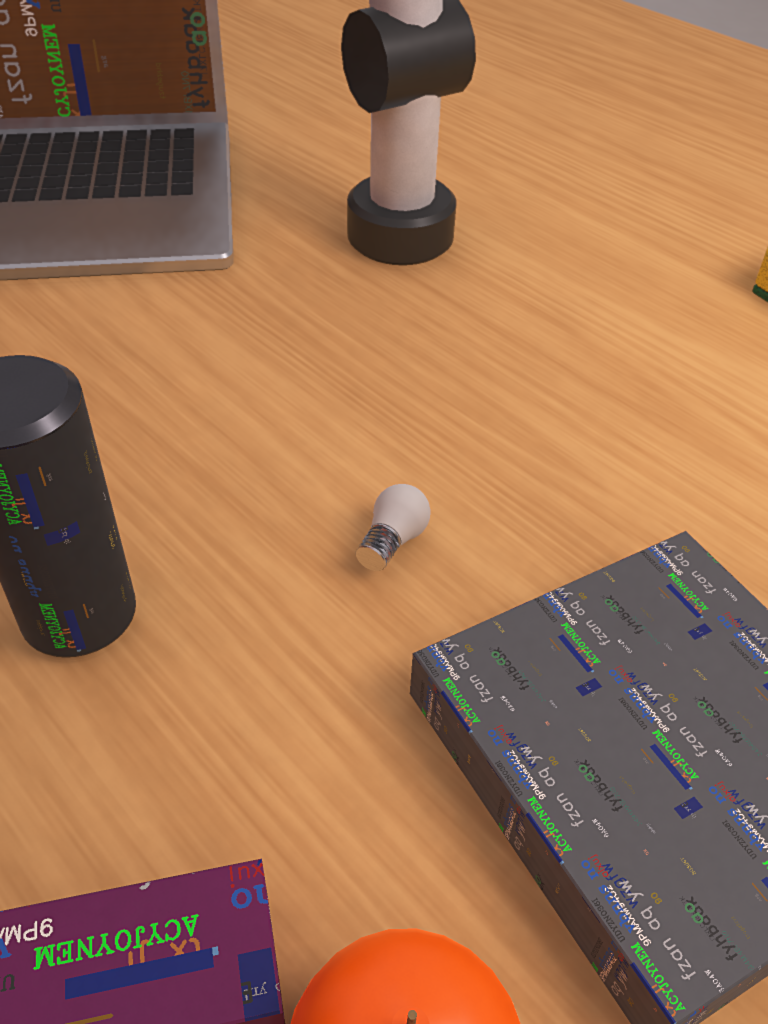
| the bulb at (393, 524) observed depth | 18.2 inches |
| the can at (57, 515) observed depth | 14.5 inches |
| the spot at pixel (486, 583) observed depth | 18.4 inches |
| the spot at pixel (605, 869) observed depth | 13.2 inches |
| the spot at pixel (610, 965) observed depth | 12.9 inches |
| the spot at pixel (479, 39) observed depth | 38.2 inches |
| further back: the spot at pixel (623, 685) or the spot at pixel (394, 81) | The spot at pixel (394, 81) |
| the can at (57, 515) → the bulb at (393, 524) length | 6.4 inches |
